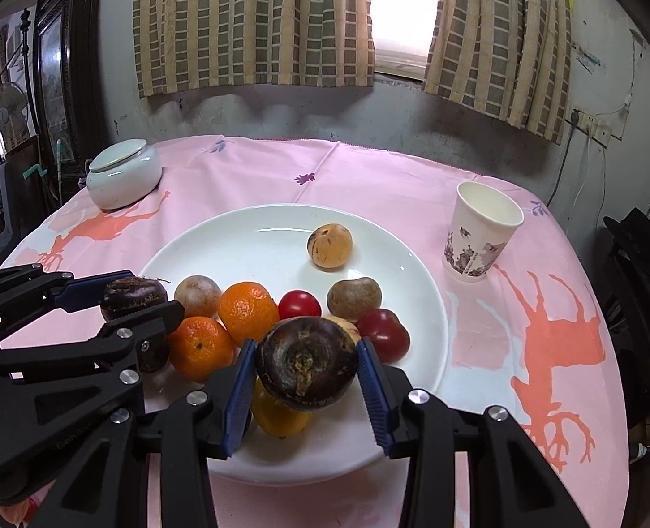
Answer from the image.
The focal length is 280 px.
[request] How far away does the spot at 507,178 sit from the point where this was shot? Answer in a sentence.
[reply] The distance from the camera to the spot at 507,178 comes out to 31.3 in.
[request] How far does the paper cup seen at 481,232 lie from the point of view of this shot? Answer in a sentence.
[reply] In camera coordinates, the paper cup seen at 481,232 has a depth of 8.3 in.
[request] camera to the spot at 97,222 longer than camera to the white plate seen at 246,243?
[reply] Yes.
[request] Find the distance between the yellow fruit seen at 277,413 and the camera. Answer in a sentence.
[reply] The depth of the yellow fruit seen at 277,413 is 5.2 in.
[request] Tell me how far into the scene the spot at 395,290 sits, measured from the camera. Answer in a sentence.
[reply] Along the camera's viewing axis, the spot at 395,290 is 9.2 in out.
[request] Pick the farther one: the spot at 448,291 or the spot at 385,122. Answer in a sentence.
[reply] Between the spot at 385,122 and the spot at 448,291, the one that lies farther from the camera is the spot at 385,122.
